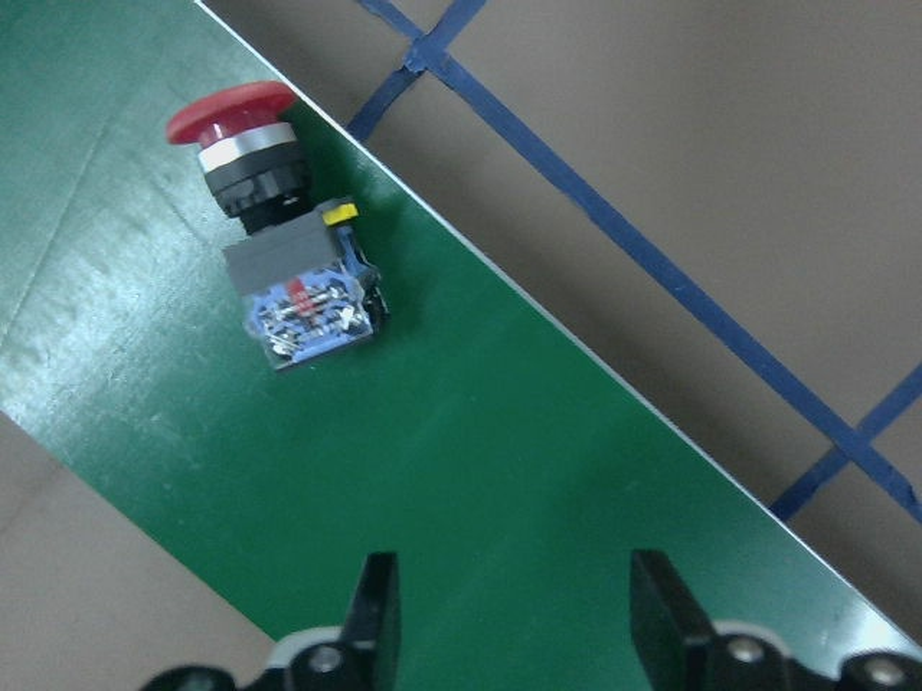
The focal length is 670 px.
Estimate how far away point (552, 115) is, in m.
0.274
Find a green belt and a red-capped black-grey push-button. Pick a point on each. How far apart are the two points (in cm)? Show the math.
Green belt: at (476, 461), depth ≈ 22.5 cm
Red-capped black-grey push-button: at (290, 254), depth ≈ 19.6 cm
Offset across the image ≈ 8.6 cm
Depth offset = 22.5 − 19.6 = 2.9 cm
Total distance = √(offset across the image² + depth offset²) = √(8.6² + 2.9²) = 9.1 cm
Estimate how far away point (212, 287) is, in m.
0.221
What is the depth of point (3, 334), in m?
0.226
